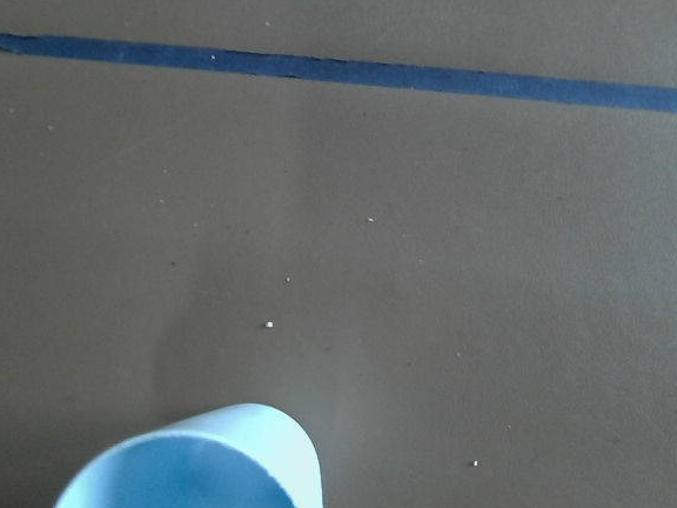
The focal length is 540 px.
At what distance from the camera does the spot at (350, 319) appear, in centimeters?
22.4 centimeters
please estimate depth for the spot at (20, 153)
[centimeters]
23.7 centimeters
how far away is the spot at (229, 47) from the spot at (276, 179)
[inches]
2.4 inches
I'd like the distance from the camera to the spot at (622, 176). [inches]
8.6 inches
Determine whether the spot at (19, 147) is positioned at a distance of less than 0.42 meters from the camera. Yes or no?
yes
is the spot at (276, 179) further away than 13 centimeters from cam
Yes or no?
yes
